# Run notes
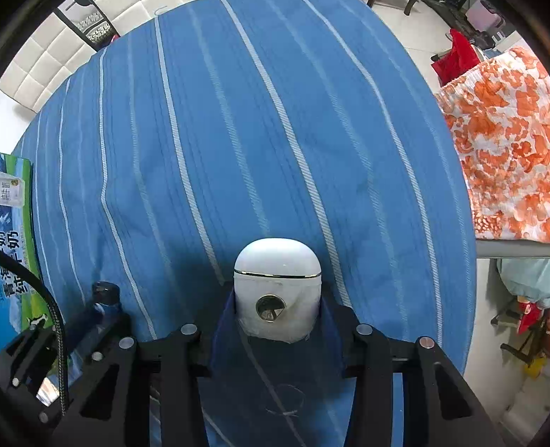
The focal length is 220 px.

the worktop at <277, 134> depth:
11.7 cm
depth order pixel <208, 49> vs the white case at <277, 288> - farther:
pixel <208, 49>
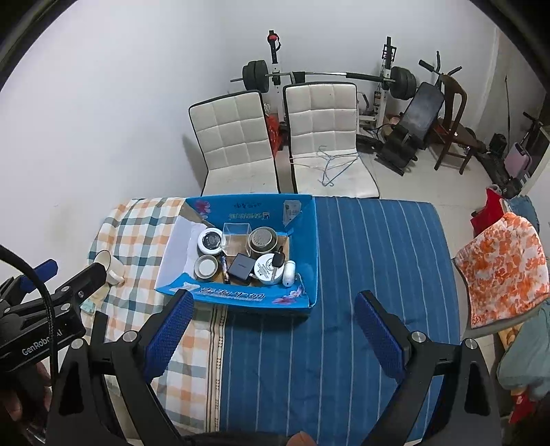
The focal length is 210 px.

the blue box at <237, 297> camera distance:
39.8 cm
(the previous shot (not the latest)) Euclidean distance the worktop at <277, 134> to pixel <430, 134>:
10.8 cm
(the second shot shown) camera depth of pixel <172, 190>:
107.0 cm
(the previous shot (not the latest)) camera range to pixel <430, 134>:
11.4 cm
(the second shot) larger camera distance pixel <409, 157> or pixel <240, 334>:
pixel <409, 157>
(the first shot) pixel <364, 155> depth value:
11.6 cm
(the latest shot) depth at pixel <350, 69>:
146.8 cm
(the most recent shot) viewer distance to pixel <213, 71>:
130.4 cm
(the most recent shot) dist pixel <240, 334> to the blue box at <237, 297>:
10.0 cm
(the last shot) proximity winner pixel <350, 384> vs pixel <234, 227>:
pixel <350, 384>
